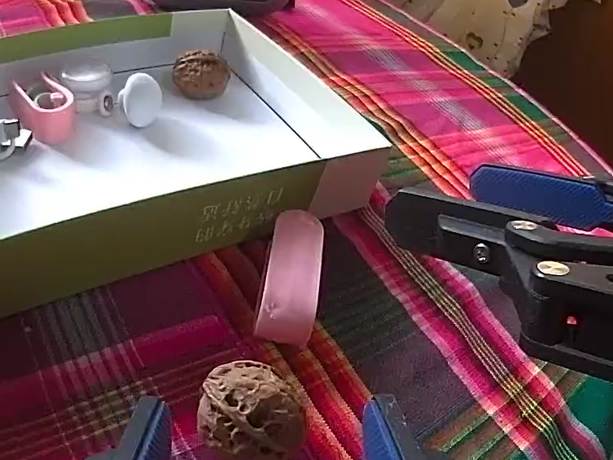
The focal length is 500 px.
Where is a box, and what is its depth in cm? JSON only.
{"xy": [71, 269], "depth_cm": 15.3}
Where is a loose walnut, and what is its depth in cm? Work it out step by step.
Position in the image: (251, 416)
Opposite edges: (198, 406), (306, 426)
Size in the image = √((306 − 198)² + (426 − 406)²) = 110 px
True size ≈ 2.9 cm
Depth = focal length × true size ÷ size in the image = 500 × 2.9 ÷ 110 = 13.2 cm
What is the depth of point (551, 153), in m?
0.323
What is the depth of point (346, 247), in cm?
20.8
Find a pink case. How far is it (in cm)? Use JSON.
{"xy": [291, 278], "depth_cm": 16.2}
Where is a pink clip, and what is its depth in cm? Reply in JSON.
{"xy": [44, 104], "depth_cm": 21.5}
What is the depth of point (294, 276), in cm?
16.3
